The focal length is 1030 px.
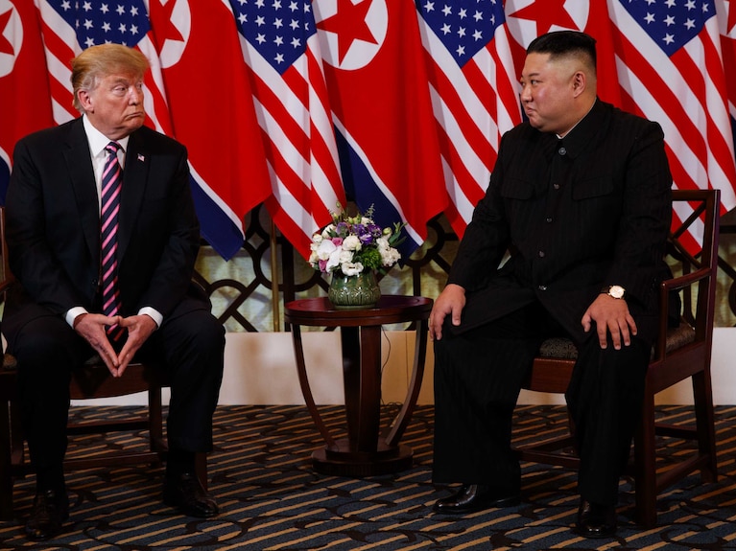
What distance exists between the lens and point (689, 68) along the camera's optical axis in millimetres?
4097

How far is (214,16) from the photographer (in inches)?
167

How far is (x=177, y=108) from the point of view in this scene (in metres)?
4.27

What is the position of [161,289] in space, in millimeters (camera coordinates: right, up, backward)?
(-620, -43, -3070)

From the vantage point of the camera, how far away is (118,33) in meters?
4.23

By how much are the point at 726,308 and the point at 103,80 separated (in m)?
2.91

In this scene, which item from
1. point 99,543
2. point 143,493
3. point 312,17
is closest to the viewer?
point 99,543

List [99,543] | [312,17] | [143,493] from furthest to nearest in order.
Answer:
[312,17] > [143,493] > [99,543]

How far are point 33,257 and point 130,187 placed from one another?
356 mm

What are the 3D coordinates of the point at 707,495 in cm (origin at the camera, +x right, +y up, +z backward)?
(101, -66, -306)

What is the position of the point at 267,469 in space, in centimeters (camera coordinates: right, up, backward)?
(-35, -67, -352)

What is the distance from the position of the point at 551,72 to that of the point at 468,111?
4.22 feet

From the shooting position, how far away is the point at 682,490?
123 inches

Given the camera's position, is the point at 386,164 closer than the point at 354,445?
No

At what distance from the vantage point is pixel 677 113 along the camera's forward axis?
411 centimetres

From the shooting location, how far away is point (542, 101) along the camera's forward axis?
9.78 feet

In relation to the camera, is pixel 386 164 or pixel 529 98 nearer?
pixel 529 98

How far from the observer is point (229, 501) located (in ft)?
10.3

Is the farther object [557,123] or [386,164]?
[386,164]

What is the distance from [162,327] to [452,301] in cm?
86

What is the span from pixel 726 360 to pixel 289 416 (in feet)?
6.11

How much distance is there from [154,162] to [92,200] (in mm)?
229

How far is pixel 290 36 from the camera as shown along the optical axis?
13.9 feet
